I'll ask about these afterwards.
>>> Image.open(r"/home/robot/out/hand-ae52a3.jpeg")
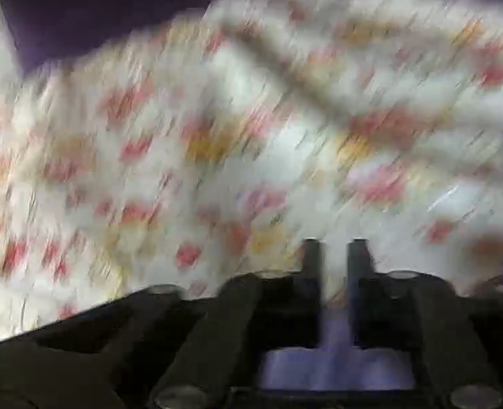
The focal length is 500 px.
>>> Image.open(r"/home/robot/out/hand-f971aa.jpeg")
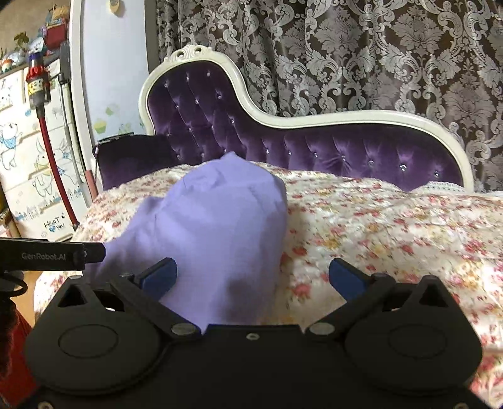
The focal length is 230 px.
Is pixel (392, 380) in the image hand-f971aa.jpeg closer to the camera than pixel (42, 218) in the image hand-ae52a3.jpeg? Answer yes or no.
Yes.
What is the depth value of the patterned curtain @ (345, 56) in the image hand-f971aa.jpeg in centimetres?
52.7 cm.
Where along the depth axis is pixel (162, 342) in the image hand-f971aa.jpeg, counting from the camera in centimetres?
5.0 cm.
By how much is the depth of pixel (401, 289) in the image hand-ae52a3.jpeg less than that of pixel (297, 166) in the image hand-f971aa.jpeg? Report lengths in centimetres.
65.4 cm.
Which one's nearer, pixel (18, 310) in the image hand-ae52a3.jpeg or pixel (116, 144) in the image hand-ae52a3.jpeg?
Pixel (18, 310) in the image hand-ae52a3.jpeg.
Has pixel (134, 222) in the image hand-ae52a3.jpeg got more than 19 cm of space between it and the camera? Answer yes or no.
Yes.
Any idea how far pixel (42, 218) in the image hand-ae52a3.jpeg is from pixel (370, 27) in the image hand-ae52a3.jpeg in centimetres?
30.9 cm.
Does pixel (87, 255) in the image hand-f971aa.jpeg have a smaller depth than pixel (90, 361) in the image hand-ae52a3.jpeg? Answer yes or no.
No.
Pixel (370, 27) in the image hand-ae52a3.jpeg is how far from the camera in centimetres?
41.0 cm.
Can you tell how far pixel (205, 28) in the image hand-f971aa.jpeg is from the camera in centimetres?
79.7 cm.
